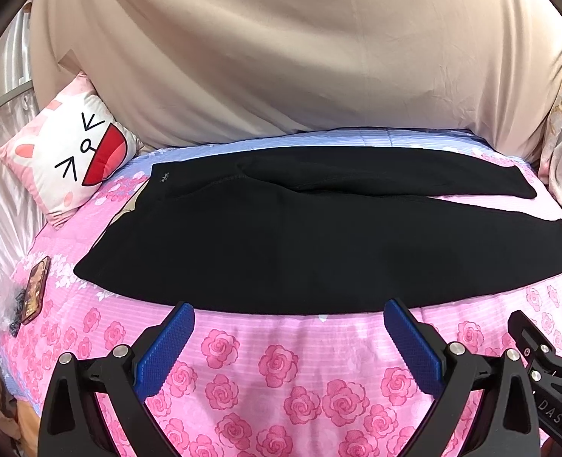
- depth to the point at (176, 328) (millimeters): 91
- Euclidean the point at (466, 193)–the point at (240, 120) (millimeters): 502
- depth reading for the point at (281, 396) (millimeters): 152
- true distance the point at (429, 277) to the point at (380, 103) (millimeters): 375
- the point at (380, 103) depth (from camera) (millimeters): 405
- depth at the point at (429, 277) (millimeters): 209
